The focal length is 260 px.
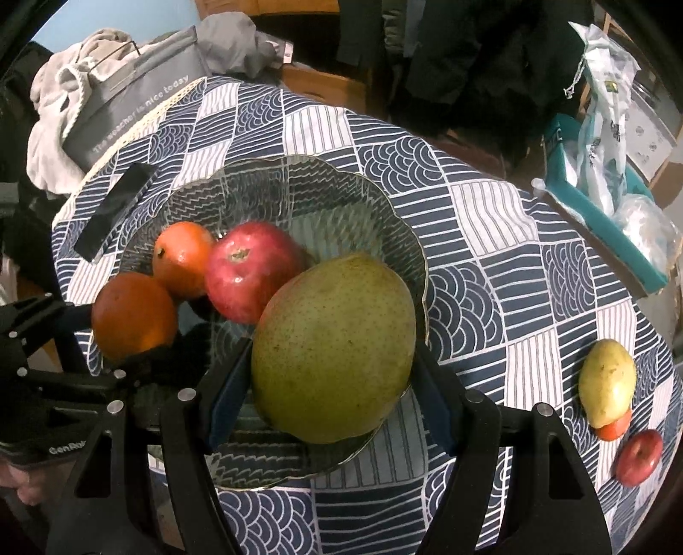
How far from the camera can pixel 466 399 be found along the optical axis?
2.68 inches

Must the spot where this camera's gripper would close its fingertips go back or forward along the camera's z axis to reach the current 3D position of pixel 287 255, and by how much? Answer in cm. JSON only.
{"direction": "forward", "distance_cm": 3.9}

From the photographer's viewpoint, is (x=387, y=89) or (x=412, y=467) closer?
(x=412, y=467)

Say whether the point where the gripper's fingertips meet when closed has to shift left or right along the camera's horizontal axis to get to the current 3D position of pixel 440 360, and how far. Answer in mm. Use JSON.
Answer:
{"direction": "right", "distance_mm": 70}

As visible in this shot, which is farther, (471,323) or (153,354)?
(471,323)

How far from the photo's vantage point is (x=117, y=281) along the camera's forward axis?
0.128 meters

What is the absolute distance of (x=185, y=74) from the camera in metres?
0.338

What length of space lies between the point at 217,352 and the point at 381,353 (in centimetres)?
15.1

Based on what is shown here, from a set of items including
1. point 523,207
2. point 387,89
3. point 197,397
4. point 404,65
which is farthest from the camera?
point 387,89

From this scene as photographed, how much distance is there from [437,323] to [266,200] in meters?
0.190

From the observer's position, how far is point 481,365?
14.7 cm

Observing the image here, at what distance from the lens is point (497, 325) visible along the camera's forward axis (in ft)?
0.501

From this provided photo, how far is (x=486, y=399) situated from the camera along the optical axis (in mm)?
66

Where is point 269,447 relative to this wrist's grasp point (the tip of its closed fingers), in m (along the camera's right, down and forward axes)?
(-0.043, 0.081, 0.021)

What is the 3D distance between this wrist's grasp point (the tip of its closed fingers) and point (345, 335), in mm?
52

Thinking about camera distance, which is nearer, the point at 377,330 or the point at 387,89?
the point at 377,330

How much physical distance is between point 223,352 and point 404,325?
0.497 ft

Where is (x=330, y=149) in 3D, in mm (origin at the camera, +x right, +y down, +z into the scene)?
(0, -130, 249)

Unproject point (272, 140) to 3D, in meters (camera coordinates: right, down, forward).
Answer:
(-0.065, -0.151, 0.261)

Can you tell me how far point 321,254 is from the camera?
0.698 feet

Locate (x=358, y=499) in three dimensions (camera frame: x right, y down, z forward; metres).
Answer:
(0.018, 0.138, 0.119)

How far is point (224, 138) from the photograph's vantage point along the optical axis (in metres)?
0.286

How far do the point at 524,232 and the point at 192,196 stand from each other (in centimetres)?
32.6

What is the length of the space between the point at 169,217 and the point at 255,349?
202mm

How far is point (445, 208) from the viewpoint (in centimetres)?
20.3

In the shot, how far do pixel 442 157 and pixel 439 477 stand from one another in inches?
10.32

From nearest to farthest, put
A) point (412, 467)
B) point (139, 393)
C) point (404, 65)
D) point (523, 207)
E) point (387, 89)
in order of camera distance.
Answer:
point (412, 467), point (139, 393), point (523, 207), point (404, 65), point (387, 89)
